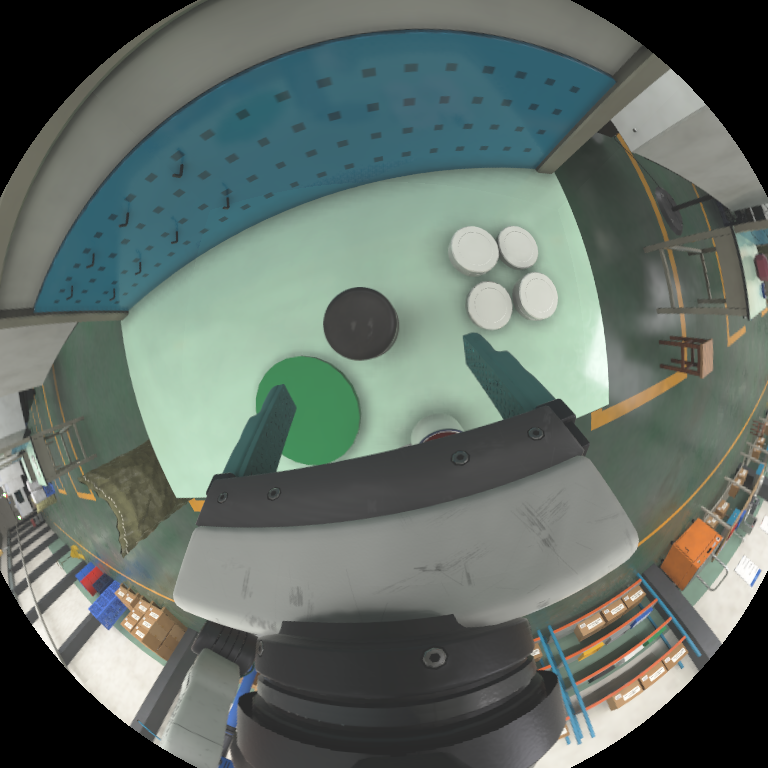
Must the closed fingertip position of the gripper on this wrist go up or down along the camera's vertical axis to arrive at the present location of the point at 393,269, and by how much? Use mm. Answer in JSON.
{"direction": "up", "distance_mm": 159}

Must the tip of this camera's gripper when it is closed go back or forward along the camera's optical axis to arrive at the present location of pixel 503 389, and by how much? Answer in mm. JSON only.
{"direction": "back", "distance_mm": 54}

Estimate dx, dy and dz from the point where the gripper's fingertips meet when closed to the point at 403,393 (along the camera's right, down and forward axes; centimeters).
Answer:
(3.5, 2.0, 22.6)

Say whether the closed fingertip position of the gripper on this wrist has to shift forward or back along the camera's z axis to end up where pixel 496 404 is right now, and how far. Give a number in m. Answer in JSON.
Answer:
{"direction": "back", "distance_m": 0.042}

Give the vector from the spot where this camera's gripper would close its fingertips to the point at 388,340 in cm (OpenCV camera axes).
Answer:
(0.9, -2.3, 1.8)

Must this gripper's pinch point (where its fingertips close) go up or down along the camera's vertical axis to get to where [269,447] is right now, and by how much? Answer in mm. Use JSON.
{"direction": "down", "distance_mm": 38}

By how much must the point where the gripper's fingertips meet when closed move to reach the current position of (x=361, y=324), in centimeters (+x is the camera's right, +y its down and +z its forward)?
(-0.9, -3.3, 1.5)

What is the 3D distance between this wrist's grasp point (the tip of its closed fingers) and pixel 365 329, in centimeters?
3.4

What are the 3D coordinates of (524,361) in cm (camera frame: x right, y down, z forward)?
(22.1, -3.5, 36.2)

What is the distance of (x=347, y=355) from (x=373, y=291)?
0.047 m

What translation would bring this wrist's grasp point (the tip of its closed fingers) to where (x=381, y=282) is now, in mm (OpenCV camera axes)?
(2, -139, 198)

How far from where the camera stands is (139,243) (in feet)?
0.698

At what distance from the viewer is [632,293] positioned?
40.21 inches

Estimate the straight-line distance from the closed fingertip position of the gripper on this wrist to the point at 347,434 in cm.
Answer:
24.7

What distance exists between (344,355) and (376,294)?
0.047 m

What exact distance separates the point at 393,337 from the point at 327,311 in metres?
0.049

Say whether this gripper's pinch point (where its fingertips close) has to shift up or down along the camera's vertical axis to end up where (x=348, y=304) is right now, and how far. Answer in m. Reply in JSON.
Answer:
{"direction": "up", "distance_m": 0.047}

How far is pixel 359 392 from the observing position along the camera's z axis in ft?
1.249

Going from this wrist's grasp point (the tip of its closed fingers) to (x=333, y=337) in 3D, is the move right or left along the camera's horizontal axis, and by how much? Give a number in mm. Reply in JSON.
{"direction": "left", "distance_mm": 28}

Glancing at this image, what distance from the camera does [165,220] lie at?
8.17 inches
